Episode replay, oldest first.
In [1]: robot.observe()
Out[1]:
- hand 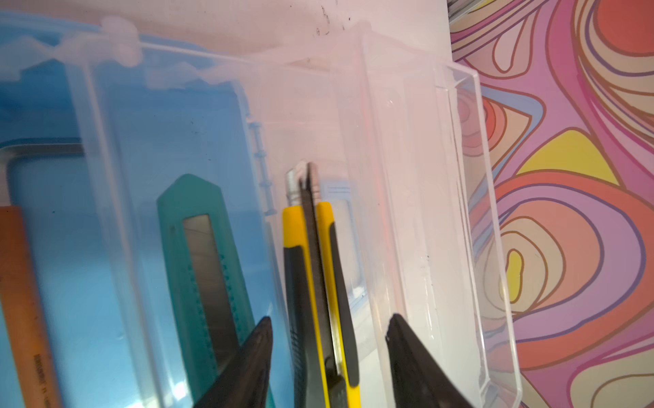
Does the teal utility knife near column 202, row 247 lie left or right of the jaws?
left
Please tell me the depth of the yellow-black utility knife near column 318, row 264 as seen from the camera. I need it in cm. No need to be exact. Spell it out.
thirteen centimetres
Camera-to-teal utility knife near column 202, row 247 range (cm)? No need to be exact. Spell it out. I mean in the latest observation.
ten centimetres
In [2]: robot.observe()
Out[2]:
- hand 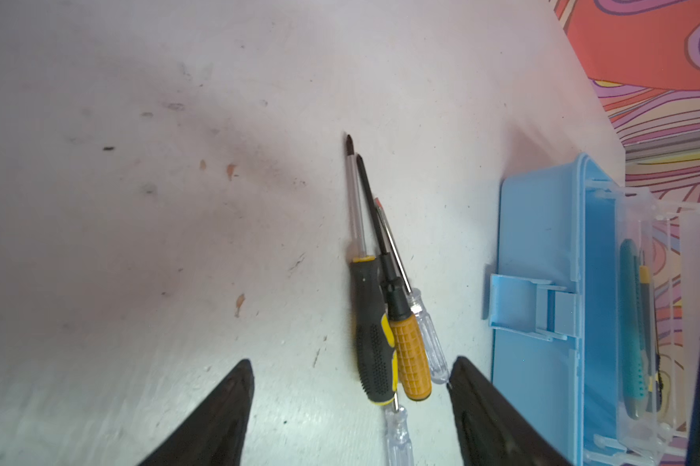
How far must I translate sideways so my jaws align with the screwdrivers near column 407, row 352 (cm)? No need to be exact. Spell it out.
four centimetres to the right
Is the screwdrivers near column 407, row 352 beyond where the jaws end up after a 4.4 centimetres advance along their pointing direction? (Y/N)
Y
